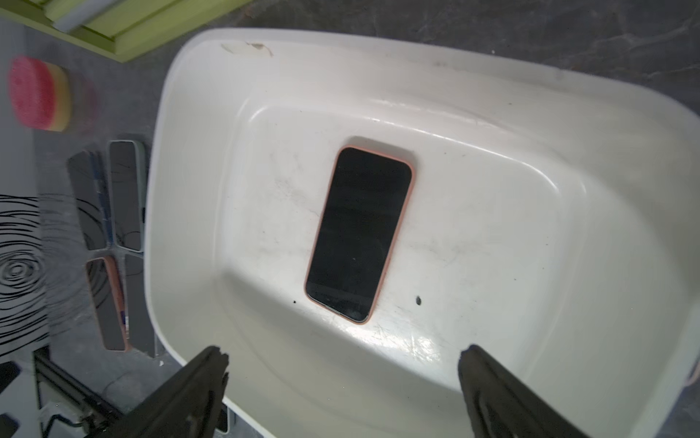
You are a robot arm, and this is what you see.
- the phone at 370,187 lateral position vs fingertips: 2.3 centimetres right
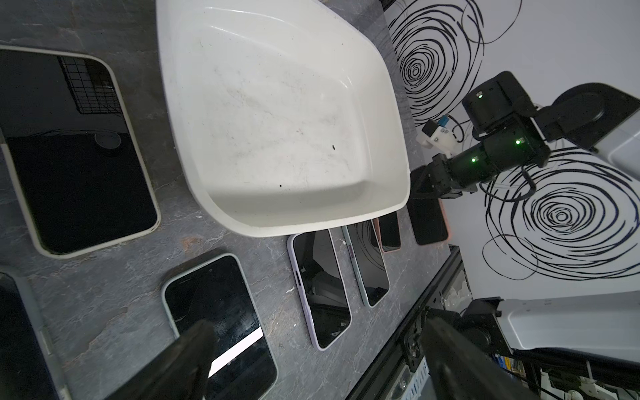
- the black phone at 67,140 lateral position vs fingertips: 19.7 centimetres left
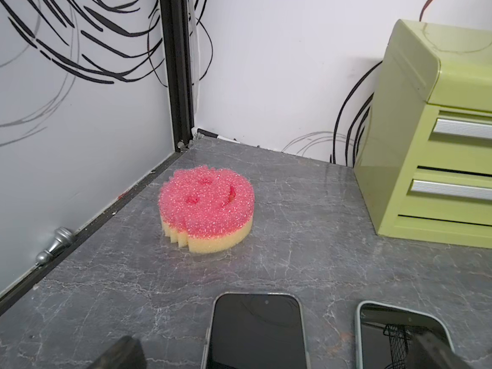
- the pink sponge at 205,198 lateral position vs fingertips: 7.2 centimetres left
